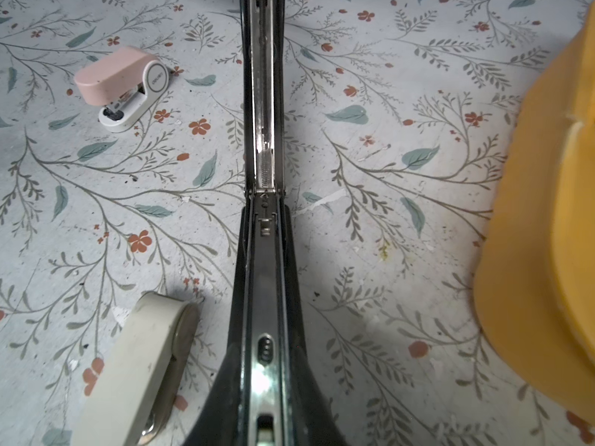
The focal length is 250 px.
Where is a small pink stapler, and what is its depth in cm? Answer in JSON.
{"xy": [123, 83], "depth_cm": 18.9}
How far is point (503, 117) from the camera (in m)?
0.197
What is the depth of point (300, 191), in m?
0.179
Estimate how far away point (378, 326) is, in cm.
14.3
